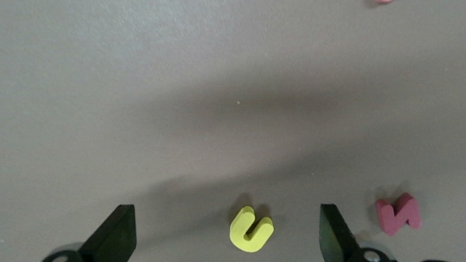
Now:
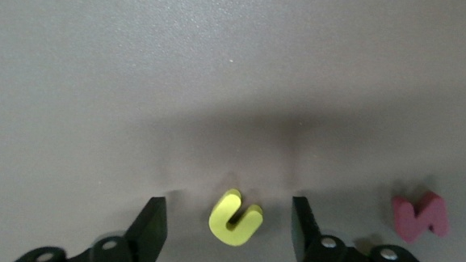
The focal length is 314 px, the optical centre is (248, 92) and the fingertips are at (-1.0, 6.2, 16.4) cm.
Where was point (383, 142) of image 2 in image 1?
[367, 158]
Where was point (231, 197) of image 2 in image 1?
[247, 214]
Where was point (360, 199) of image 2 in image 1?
[351, 203]
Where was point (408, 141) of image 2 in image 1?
[386, 156]
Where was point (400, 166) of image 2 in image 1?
[381, 175]
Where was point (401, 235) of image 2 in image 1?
[385, 230]
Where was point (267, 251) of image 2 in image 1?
[278, 253]
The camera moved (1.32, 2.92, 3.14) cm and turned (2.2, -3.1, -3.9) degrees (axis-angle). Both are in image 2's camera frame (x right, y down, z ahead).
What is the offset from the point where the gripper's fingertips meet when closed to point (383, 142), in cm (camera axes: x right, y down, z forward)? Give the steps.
In image 1: (367, 158)
Lens distortion: small
Corrected for the turn = (367, 158) rotated by (-2.2, 3.1, 3.9) degrees = (383, 181)
Shift in y = 181 - 142 = 39 px
Pixels from centre = 181 - 92 = 89 px
Depth = (focal length * move down - pixels from centre * move ahead) / shift = (314 * 2.92 - 89 * 3.14) / 39 = (916.88 - 279.46) / 39 = 637.42 / 39 = 16.3 cm
Right of the camera = (x - centre x) * depth / focal length = (383 - 248) * 16.3 / 314 = 7.0 cm
Down from the camera = (y - centre y) * depth / focal length = (142 - 92) * 16.3 / 314 = 2.6 cm
Offset = (right, down, depth) - fingertips = (7.0, 2.6, 16.3) - (-1.0, 6.2, 16.4) = (8.0, -3.6, -0.1) cm
Would closing now pinch that exact spot? no
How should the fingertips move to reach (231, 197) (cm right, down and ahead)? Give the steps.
In image 1: (247, 214)
Lens distortion: small
Corrected for the turn = (247, 214) rotated by (-2.2, 3.1, 3.9) degrees = (255, 228)
Shift in y = 228 - 197 = 31 px
Pixels from centre = 228 - 92 = 136 px
Depth = (focal length * move down - pixels from centre * move ahead) / shift = (314 * 2.92 - 136 * 3.14) / 31 = (916.88 - 427.04) / 31 = 489.84 / 31 = 15.8 cm
Right of the camera = (x - centre x) * depth / focal length = (231 - 248) * 15.8 / 314 = -0.9 cm
Down from the camera = (y - centre y) * depth / focal length = (197 - 92) * 15.8 / 314 = 5.3 cm
Offset = (right, down, depth) - fingertips = (-0.9, 5.3, 15.8) - (-1.0, 6.2, 16.4) = (0.1, -0.9, -0.6) cm
Would closing now pinch that exact spot? yes
